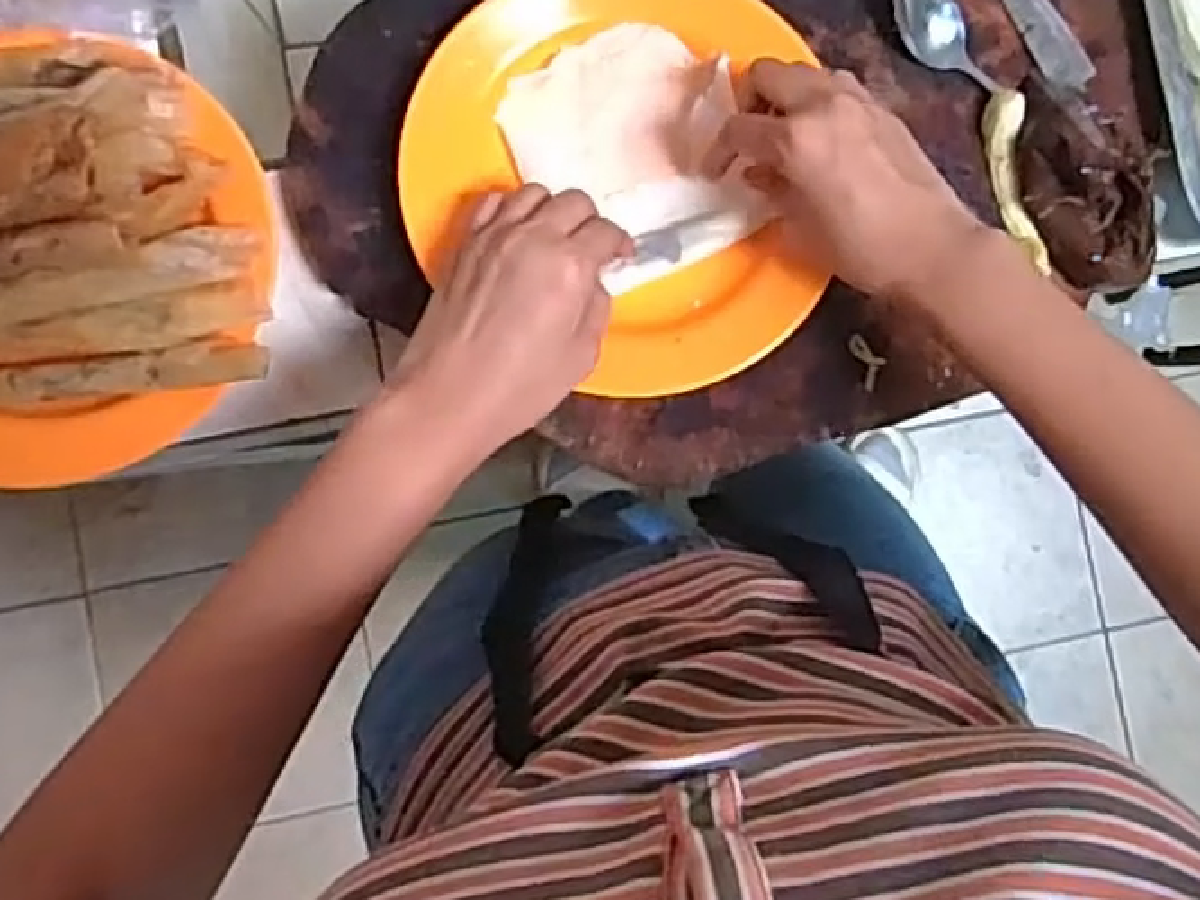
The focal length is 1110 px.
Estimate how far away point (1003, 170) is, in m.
0.589
